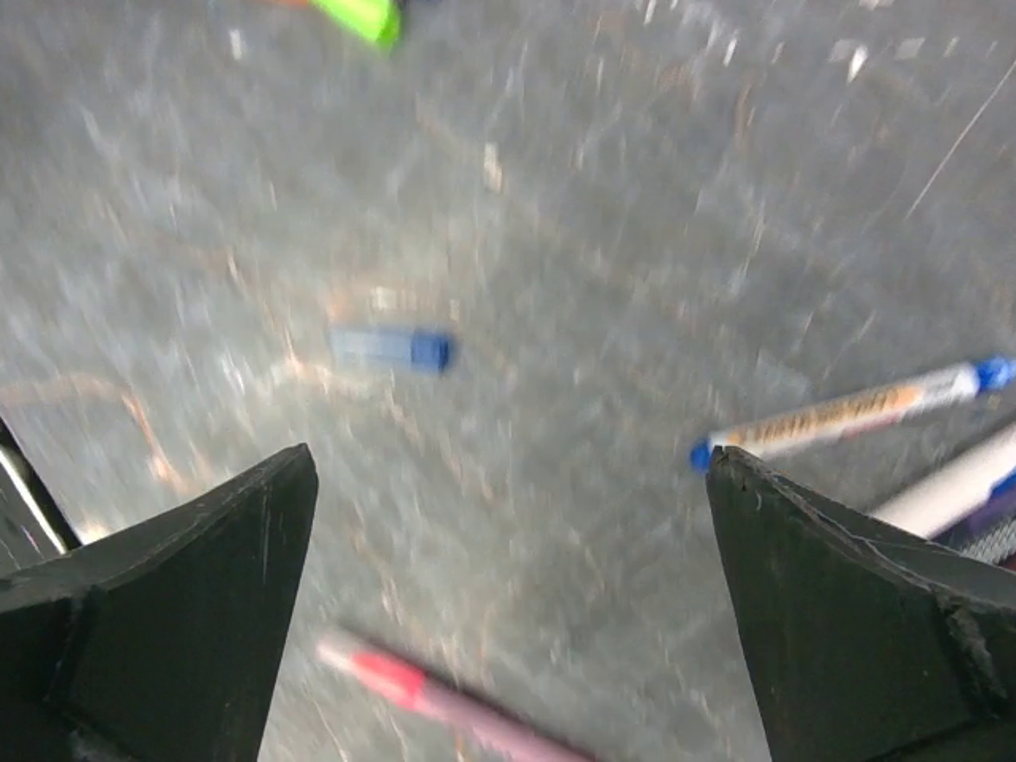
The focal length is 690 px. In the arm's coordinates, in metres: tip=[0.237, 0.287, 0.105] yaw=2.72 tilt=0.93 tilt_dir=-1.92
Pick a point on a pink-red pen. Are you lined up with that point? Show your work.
Pink-red pen: at (389, 675)
Spot straight below the gripper: (540, 440)
Gap right in the picture ≈ -0.052 m
Gap up in the picture ≈ -0.082 m
Picture right, in the arm's axes = (cos(yaw), sin(yaw)) = (cos(2.72), sin(2.72)) = (-0.912, 0.409)
Picture up, in the arm's axes = (-sin(yaw), cos(yaw)) = (-0.409, -0.912)
Move = gap right · picture right + gap up · picture up = -0.052 · (-0.912, 0.409) + (-0.082) · (-0.409, -0.912) = (0.081, 0.054) m
Goal = tip + move = (0.237, 0.287) + (0.081, 0.054) = (0.318, 0.341) m
Distance to move = √(0.081² + 0.054²) = 0.097 m
Lined up (within 0.02 m)? 0.097 ≥ 0.02, so no
